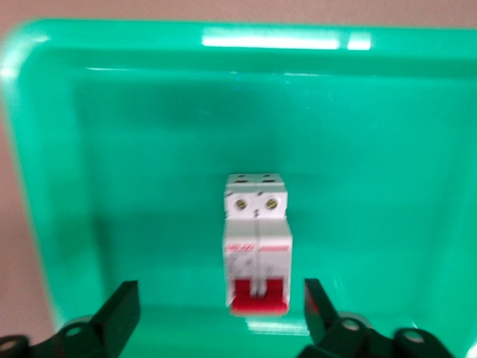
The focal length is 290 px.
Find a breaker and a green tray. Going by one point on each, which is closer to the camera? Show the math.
Breaker: at (257, 235), depth ~ 15.7 cm
Green tray: at (135, 117), depth ~ 19.6 cm
Comparison: 15.7 < 19.6
Closer to the camera: breaker
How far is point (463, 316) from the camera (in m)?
0.228
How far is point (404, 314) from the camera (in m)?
0.250
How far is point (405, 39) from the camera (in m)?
0.157
